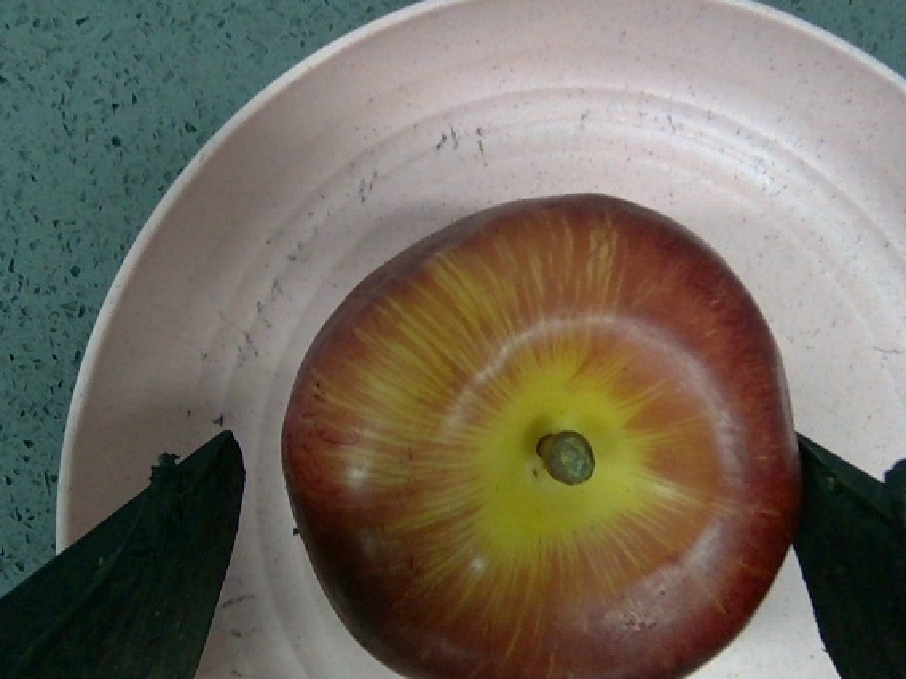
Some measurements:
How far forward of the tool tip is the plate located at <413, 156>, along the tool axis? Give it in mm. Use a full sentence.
For the fingertips to be even with the plate located at <413, 156>, the arm must advance 72 mm.

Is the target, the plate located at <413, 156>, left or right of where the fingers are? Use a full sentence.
Relative to the end effector, the plate located at <413, 156> falls on the left.

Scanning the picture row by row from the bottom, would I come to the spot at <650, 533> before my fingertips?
Yes.

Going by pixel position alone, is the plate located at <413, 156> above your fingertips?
Yes.

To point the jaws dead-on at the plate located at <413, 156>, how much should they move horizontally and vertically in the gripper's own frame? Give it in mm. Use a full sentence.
In gripper coordinates, pointing the fingers straight at the plate located at <413, 156> calls for a shift of 17 mm left and 29 mm up.

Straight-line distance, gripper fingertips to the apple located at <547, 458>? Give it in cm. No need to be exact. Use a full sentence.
The gap between the jaw tips and the apple located at <547, 458> is about 2 cm.

